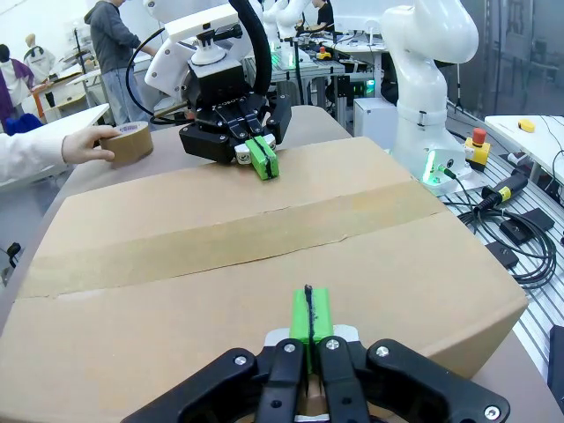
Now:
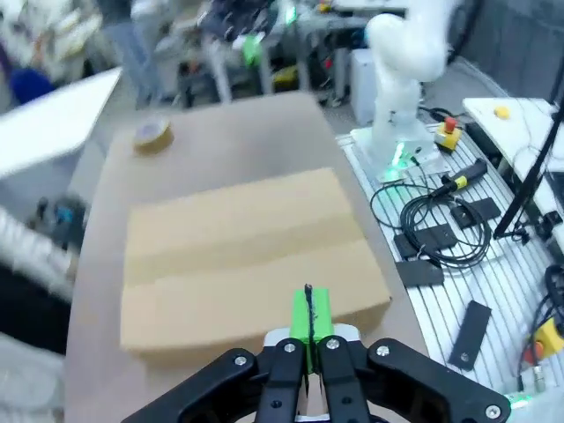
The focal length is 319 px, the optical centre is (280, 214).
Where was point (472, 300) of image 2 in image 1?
[554, 325]
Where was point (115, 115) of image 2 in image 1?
hidden
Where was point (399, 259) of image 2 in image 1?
hidden
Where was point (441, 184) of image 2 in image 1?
[481, 199]
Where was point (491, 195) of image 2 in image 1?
[537, 206]
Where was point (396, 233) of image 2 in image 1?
hidden
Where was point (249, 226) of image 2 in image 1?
[244, 198]
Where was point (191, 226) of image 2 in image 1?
[147, 203]
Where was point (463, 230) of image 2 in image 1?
[519, 246]
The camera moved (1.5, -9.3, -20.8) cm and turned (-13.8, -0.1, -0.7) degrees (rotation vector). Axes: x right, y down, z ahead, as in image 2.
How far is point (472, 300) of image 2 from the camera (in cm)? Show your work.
In image 1: (554, 325)
Lens distortion: too large to triangulate
Depth ≈ 59.4 cm
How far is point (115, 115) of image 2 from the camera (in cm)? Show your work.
In image 1: hidden, so can't triangulate
Depth ≈ 275.8 cm
